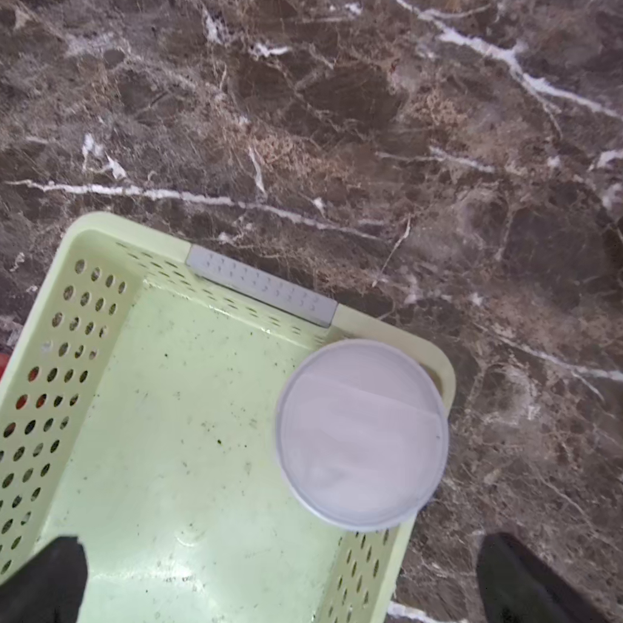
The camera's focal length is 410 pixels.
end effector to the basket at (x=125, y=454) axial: 15.0 centimeters
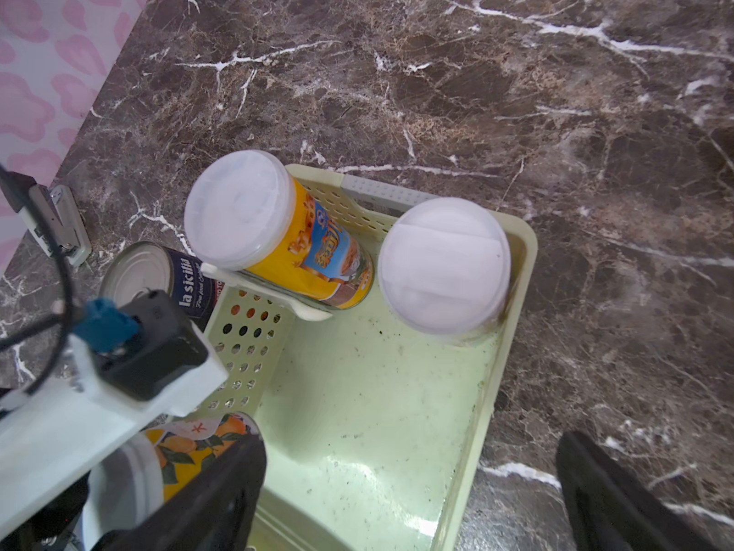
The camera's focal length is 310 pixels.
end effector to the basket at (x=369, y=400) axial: 13.3 centimeters
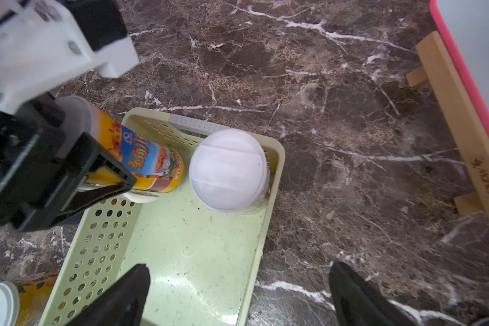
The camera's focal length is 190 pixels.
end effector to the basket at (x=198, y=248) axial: 12.8 centimeters
